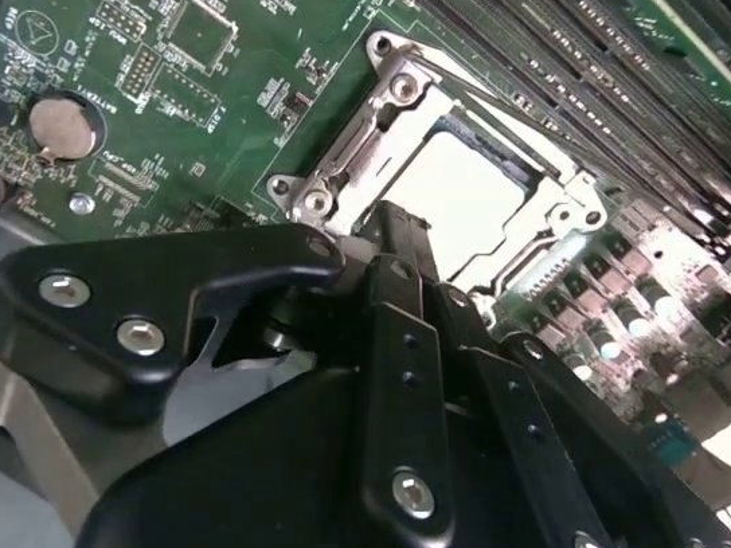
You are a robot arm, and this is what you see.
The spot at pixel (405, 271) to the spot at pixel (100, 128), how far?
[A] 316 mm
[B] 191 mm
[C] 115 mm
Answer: C
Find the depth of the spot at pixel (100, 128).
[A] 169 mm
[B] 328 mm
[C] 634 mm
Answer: A
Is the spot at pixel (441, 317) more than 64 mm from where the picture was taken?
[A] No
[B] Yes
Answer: B
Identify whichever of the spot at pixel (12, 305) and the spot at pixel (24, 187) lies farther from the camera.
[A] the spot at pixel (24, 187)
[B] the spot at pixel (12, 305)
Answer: A
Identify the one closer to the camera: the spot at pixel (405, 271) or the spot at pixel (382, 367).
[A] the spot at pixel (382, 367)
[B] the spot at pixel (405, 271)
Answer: A
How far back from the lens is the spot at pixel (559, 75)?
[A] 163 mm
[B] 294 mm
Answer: A
